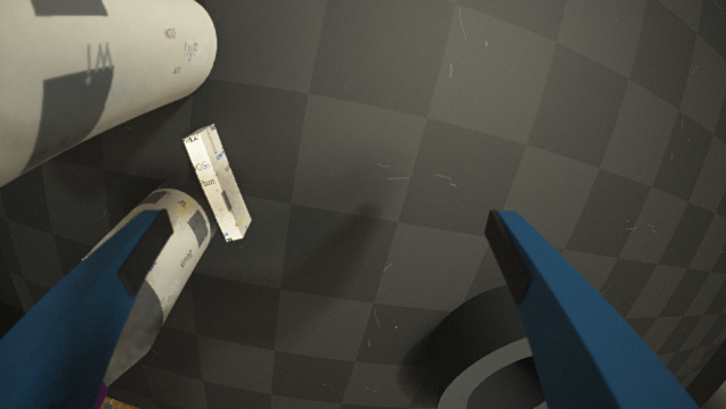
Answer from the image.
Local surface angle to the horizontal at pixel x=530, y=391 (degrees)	90
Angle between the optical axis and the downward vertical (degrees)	25
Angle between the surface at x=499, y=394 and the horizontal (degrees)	90
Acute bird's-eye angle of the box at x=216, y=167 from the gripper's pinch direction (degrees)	75
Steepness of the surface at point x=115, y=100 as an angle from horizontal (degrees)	90
